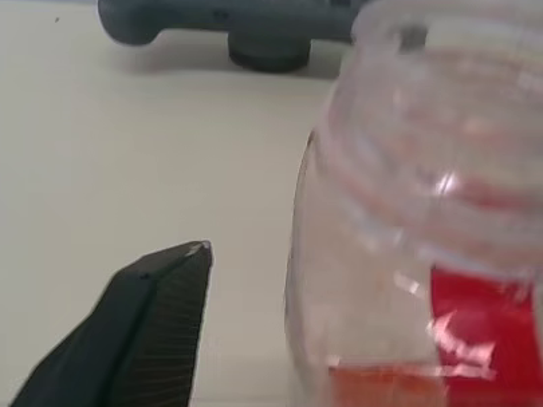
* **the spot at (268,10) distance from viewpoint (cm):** 35.3
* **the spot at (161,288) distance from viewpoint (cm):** 7.8
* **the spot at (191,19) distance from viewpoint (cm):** 35.3
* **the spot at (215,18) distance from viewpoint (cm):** 35.3
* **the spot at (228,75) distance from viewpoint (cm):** 39.0
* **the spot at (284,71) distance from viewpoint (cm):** 39.9
